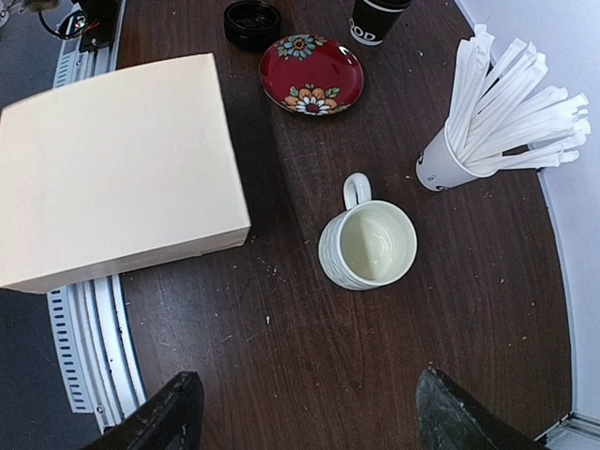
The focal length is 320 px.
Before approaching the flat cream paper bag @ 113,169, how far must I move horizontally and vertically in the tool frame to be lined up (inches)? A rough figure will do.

Left: 7 inches, up: 1 inch.

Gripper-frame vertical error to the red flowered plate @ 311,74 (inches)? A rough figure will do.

Move the gripper 4 inches up.

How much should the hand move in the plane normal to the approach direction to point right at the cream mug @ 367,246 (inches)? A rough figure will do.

Shift 3 inches right and 4 inches down.

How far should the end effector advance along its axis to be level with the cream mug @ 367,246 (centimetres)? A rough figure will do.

~30 centimetres.

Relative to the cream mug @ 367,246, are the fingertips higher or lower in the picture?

The fingertips are lower in the picture.

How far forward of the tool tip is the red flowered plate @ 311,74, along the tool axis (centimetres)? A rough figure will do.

~43 centimetres.

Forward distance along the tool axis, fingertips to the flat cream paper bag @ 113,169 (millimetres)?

~193 millimetres.

